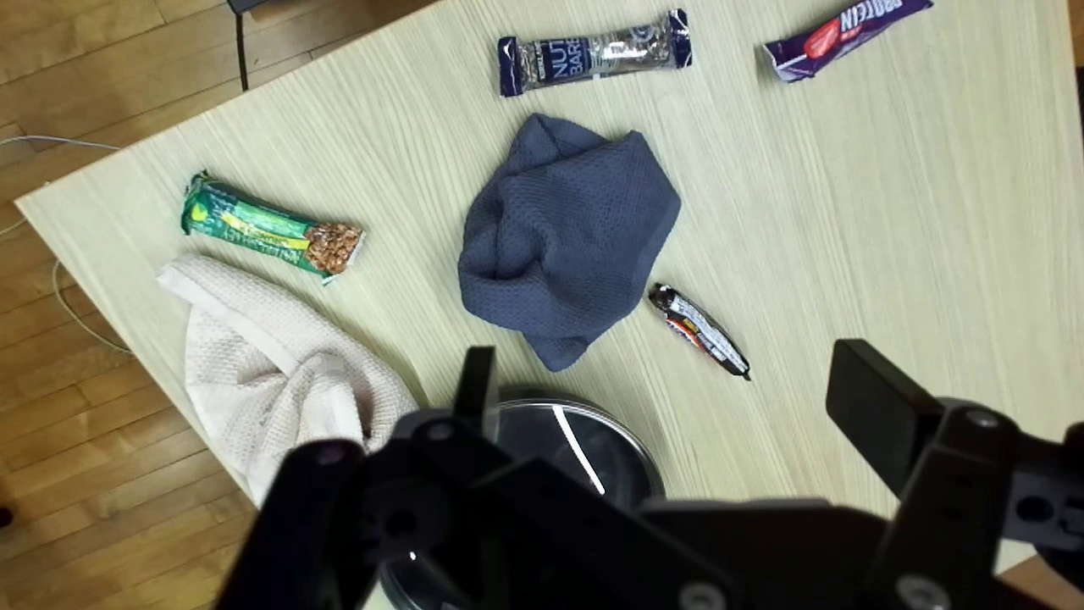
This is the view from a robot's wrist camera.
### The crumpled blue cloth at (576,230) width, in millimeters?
178 mm.

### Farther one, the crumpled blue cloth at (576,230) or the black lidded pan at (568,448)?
The black lidded pan.

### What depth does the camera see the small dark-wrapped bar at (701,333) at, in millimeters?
599 mm.

